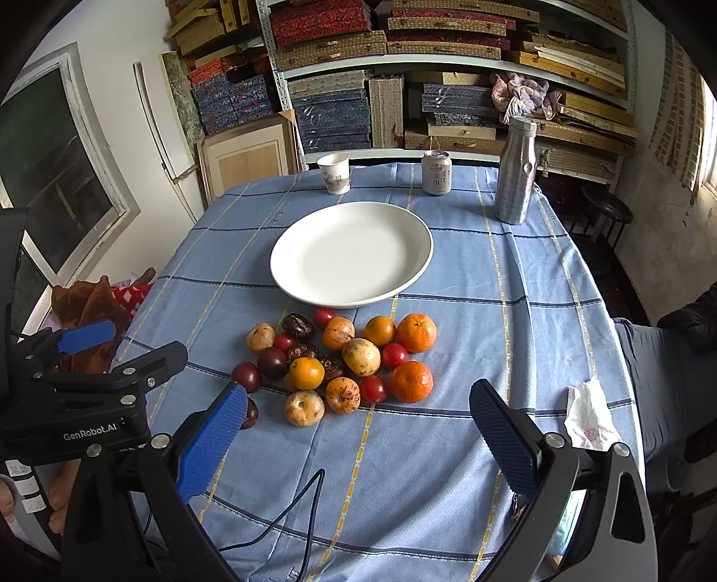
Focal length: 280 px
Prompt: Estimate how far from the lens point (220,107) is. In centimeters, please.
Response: 117.2 centimeters

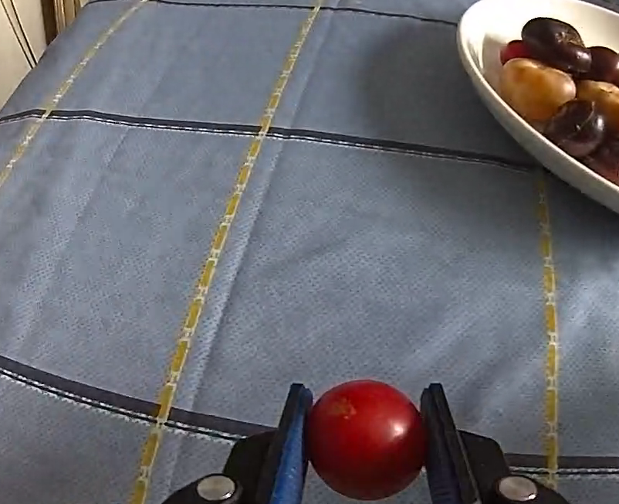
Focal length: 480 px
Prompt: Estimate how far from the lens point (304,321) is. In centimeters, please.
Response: 20.0 centimeters

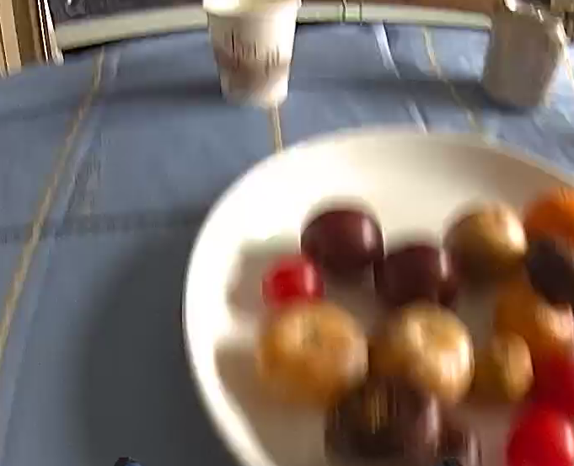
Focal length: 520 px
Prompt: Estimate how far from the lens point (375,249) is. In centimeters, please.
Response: 23.9 centimeters

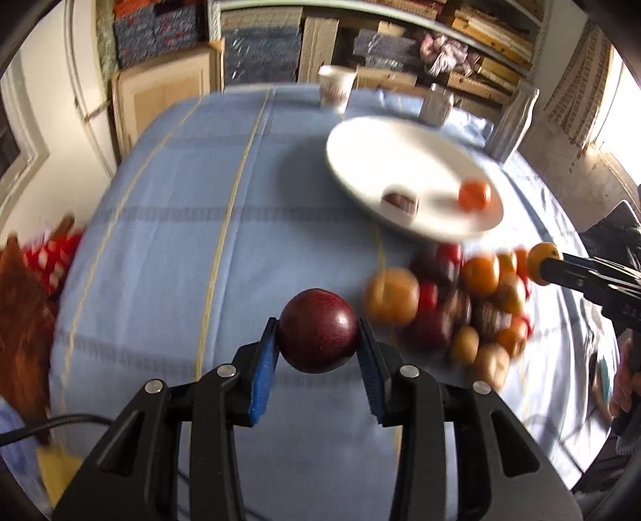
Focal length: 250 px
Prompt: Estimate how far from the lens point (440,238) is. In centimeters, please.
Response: 22.4 centimeters

